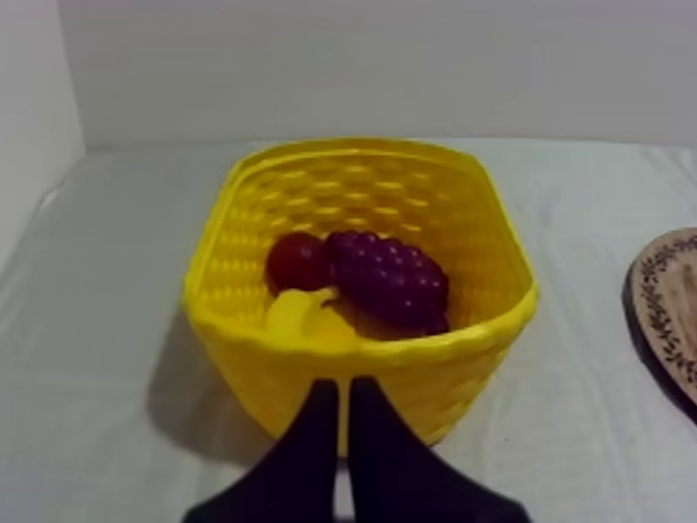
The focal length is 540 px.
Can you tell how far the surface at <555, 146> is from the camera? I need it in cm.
64.3
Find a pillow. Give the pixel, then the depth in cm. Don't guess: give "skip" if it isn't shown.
skip
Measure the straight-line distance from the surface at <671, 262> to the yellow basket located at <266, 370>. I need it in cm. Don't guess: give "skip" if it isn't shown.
38.9
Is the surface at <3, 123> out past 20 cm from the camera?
yes
